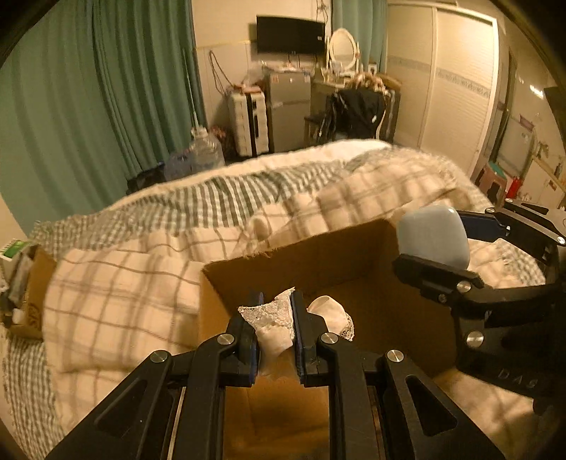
What distance separates the surface at (175,167) from the camera? Answer: 62.0 inches
Camera-wise, the surface at (384,103) or the surface at (387,134), which is closer? Answer: the surface at (384,103)
Less than 7 inches between the lens and the surface at (386,258)? Answer yes or no. Answer: no
In terms of distance from the camera, does the surface at (136,133) exceed the surface at (361,164)? Answer yes or no. Answer: yes
